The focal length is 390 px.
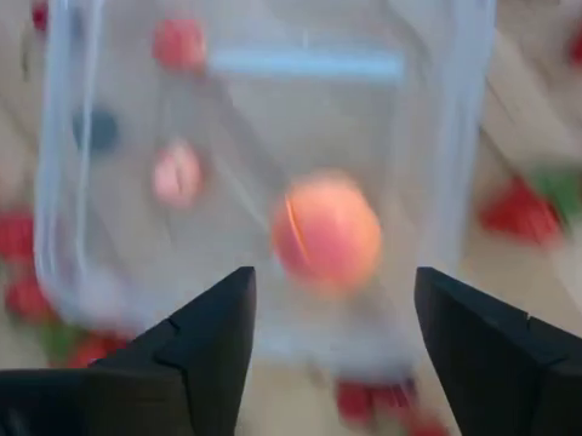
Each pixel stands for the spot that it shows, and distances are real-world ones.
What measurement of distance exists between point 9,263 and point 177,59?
0.551 ft

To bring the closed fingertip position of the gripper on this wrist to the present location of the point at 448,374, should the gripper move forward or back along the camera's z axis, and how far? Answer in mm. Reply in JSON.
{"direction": "back", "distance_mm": 21}

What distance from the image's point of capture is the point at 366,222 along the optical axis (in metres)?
0.177

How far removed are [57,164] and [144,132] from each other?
2.38 inches

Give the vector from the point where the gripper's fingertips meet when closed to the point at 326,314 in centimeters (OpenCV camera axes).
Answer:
(0.5, 3.5, 11.1)

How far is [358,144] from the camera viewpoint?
209mm

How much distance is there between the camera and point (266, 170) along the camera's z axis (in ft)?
0.720

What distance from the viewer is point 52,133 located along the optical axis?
243 millimetres

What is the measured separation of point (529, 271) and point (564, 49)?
0.112m

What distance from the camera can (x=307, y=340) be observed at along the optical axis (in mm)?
223

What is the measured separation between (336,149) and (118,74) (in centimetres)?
13.4

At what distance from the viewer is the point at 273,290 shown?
224 mm

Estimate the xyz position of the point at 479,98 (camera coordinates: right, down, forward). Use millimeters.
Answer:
(96, -61, 196)

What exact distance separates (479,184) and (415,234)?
41 mm

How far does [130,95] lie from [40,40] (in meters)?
0.067

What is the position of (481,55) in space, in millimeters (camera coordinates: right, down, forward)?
(97, -83, 194)

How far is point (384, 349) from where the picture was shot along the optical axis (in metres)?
0.215

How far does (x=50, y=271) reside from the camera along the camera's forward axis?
248 mm

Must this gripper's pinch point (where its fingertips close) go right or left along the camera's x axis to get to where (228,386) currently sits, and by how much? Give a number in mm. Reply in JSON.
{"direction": "left", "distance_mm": 28}

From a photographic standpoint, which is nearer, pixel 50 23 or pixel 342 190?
pixel 342 190

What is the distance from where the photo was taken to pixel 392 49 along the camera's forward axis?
0.202m

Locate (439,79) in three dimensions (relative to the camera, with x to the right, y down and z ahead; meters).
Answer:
(0.077, -0.071, 0.199)

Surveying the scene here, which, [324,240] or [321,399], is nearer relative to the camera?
[324,240]

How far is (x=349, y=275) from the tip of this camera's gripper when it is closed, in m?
0.065

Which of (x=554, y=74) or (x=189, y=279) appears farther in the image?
(x=189, y=279)
